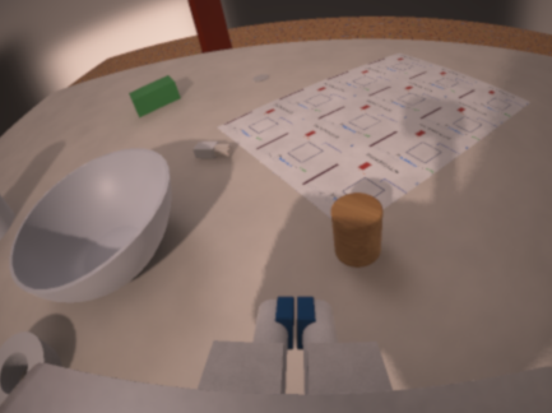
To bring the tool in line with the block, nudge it left.
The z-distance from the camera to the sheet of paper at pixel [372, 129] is 30.4 cm.
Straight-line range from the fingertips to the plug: 21.0 cm.
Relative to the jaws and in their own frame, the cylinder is 3.2 cm to the right, 1.9 cm up and 5.0 cm forward.
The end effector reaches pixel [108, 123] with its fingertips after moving 27.6 cm to the left, 8.7 cm up and 34.1 cm forward.
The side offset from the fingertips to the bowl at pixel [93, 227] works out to 17.4 cm to the left.
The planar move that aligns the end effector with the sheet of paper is 7.2 cm to the right and 6.7 cm up.
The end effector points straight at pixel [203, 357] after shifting 5.2 cm to the left and 4.9 cm down.
